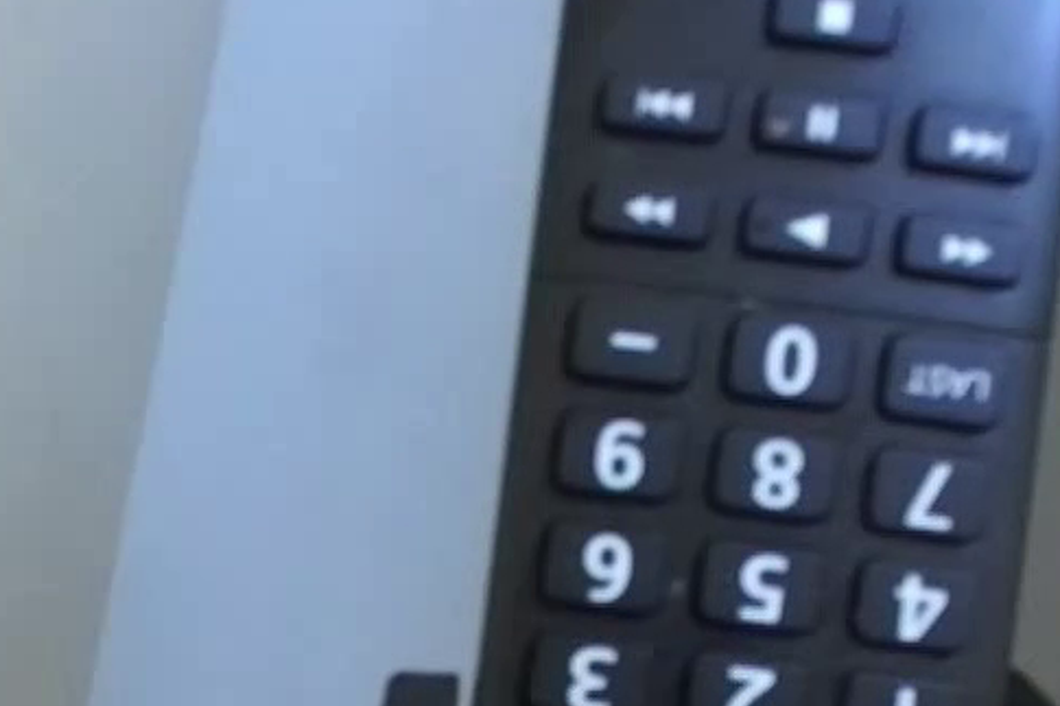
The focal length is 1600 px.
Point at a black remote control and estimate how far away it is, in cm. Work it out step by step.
Position in the image: (746, 663)
Edge pixels: (513, 407), (1029, 472)
Span in pixels = √((1029 - 513)² + (472 - 407)²) = 520 px
True span ≈ 4.8 cm
Depth = focal length · true span / span in pixels = 1600 · 4.8 / 520 = 14.8 cm
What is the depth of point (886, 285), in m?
0.148
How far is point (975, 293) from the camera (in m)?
0.148
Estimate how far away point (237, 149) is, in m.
0.330
